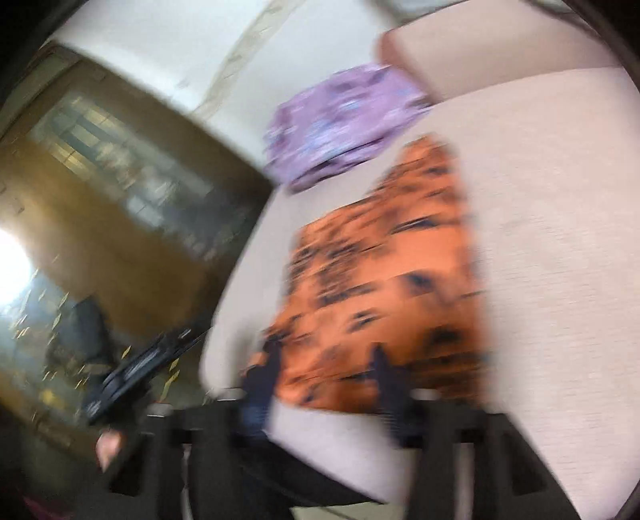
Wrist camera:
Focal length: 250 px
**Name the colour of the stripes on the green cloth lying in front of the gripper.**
The cloth is orange, with black markings.

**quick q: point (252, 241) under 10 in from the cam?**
No

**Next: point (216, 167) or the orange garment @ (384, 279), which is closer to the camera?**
The orange garment @ (384, 279), it seems.

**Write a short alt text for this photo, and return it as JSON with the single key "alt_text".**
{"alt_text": "Blurry, tilted gripper view of an orange and black patterned cloth and a purple cloth on a pale sofa"}

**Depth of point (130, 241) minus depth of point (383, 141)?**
Point (130, 241) is farther by 10.6 in.

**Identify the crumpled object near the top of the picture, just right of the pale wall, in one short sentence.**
It is a crumpled purple patterned cloth.

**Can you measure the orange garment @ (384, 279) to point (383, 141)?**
Looks like 15.5 in.

